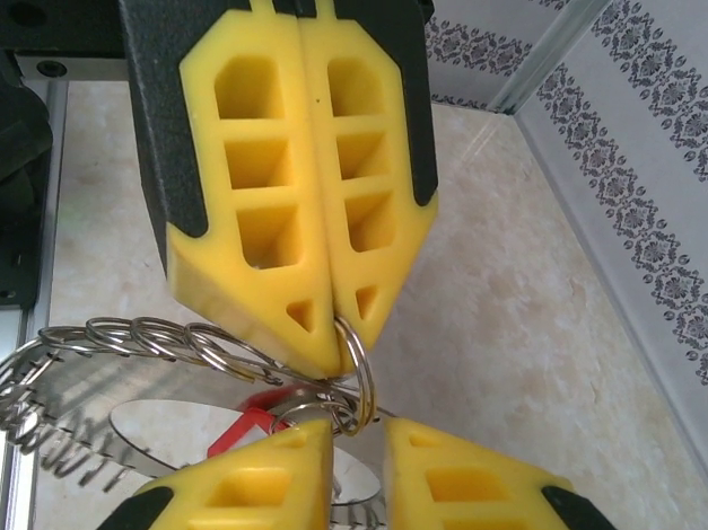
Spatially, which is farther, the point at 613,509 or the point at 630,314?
the point at 630,314

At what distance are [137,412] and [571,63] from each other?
0.835 m

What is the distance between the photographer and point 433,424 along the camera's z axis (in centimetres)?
45.4

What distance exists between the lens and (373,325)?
0.279 feet

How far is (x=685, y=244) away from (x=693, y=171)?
0.099 meters

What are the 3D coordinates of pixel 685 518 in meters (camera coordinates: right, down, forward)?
(0.389, 0.297, 0.508)

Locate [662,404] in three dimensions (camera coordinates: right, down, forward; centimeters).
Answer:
(41.8, 18.9, 59.0)

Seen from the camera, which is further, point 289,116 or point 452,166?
point 452,166

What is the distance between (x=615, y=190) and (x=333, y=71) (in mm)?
751

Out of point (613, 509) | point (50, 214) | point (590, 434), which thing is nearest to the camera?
point (50, 214)

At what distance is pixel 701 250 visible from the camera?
590 mm

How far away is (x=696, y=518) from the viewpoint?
0.514 meters

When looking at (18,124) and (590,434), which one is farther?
(590,434)

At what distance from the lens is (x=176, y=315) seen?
0.417 m

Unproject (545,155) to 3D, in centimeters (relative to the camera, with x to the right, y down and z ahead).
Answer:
(35.0, -20.1, 80.6)

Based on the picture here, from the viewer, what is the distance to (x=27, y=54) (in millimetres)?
94

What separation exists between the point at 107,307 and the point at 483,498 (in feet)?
1.335

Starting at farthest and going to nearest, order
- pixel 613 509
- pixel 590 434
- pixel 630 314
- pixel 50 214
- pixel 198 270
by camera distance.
pixel 630 314 > pixel 590 434 > pixel 613 509 > pixel 50 214 > pixel 198 270

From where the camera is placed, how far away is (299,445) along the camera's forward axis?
79 millimetres

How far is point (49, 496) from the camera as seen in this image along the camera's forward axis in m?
0.317

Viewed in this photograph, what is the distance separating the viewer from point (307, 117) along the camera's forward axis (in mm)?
76

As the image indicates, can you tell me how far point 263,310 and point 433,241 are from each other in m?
0.531

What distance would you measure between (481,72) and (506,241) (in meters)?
0.366
